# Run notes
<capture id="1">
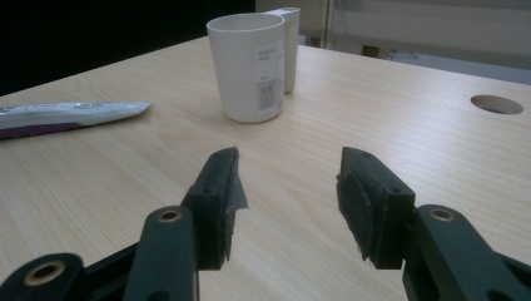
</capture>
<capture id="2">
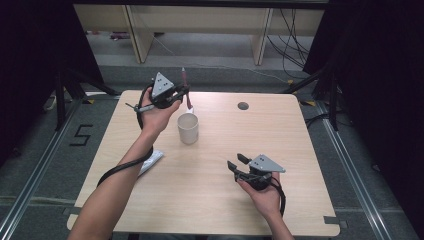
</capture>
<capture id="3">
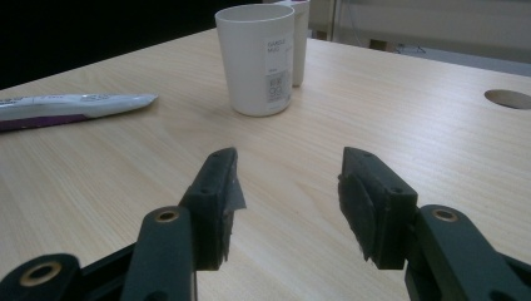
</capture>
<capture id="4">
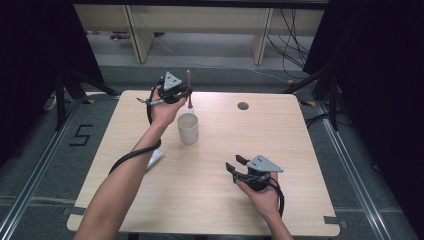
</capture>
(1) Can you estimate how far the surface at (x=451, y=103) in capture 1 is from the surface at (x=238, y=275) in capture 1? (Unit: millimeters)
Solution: Around 307 millimeters.
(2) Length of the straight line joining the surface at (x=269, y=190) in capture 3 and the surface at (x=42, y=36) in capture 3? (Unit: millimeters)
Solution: Around 653 millimeters.
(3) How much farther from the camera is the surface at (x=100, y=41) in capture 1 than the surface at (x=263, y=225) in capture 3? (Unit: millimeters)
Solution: 500 millimeters.
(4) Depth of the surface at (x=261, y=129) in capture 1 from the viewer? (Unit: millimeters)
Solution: Around 284 millimeters.
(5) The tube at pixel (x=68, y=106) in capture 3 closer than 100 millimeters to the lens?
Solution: No.
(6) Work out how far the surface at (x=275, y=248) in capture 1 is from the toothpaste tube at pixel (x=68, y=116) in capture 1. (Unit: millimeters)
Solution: Around 267 millimeters.
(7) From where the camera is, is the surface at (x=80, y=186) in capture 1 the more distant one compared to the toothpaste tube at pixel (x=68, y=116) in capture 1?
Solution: No.
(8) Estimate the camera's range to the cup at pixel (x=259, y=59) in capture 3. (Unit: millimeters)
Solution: Around 245 millimeters.
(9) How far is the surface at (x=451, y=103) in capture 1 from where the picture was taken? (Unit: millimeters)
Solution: Around 314 millimeters.
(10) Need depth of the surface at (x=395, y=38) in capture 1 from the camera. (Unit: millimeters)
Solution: Around 1478 millimeters.
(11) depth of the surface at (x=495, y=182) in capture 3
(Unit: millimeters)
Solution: Around 202 millimeters.
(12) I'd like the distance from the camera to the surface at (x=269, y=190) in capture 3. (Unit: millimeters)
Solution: Around 206 millimeters.
